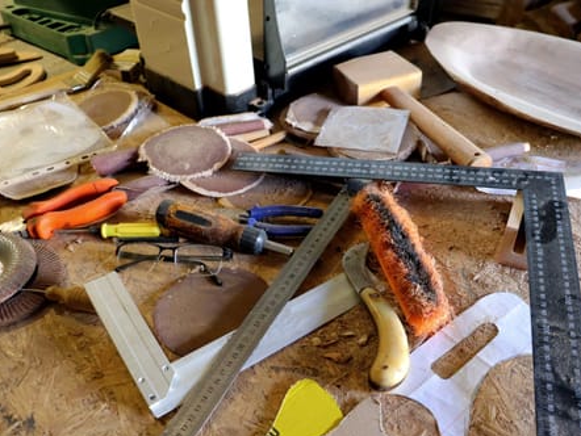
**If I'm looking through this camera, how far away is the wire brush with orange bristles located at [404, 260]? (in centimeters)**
90.6cm.

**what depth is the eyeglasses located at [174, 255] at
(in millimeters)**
951mm.

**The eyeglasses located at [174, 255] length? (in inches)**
5.5in.

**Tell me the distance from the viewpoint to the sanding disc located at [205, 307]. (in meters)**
0.898m.

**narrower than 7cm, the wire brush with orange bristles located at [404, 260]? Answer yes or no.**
Yes.

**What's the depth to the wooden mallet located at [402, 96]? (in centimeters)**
120.6cm.

